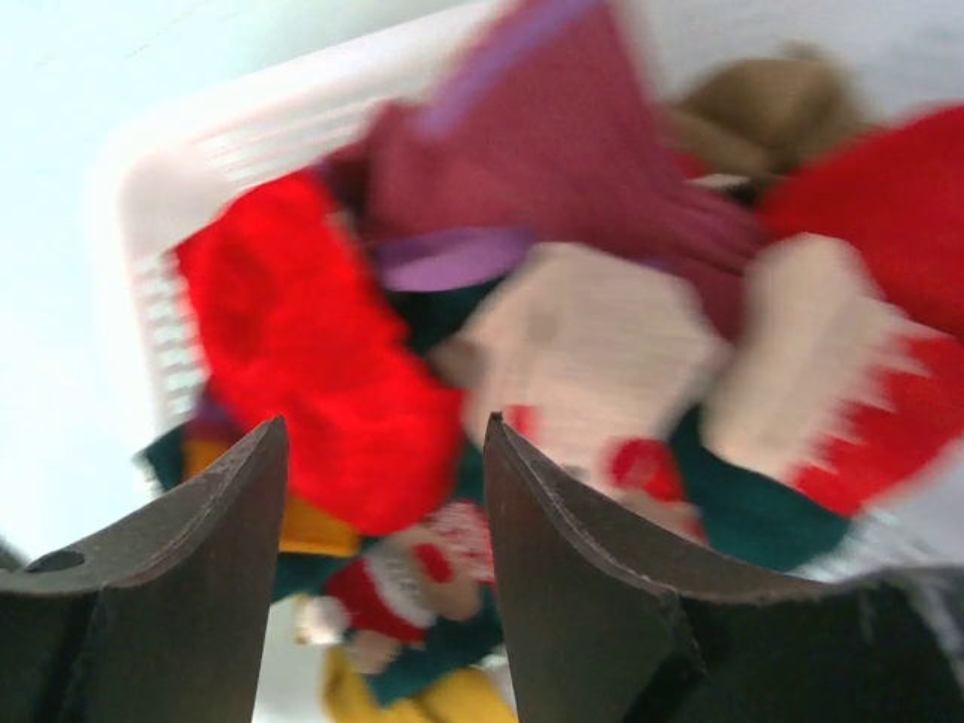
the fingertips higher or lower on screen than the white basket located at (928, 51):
lower
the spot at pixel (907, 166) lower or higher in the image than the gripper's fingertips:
higher
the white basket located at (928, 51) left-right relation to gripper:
right
